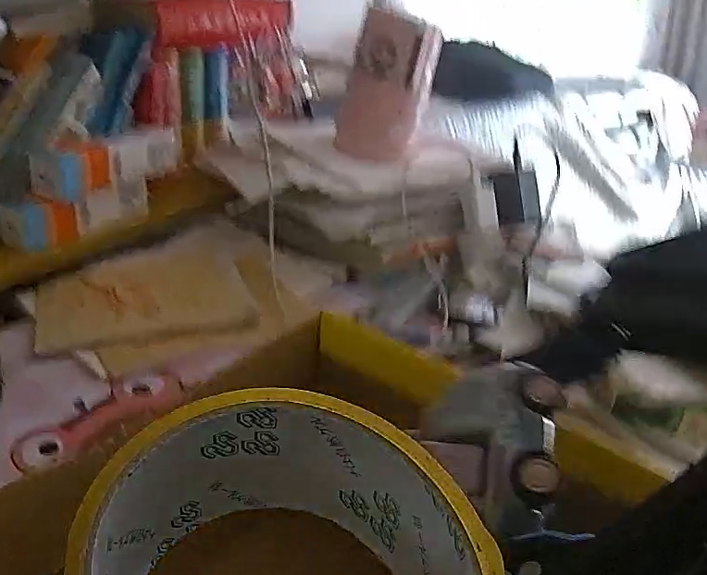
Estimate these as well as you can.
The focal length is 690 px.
Input: Estimate depth: the yellow tape roll at 287,460. No need to be exact. Don't use digits.
Output: fifteen centimetres
Input: Determine whether point 702,54 is positioned at a distance of less than 500 centimetres from the camera. True or false?
Output: true
Input: How far from the camera would you say point 338,32 is? No need to be exact. Don't use digits.
Output: one hundred four centimetres
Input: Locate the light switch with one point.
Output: no light switch visible
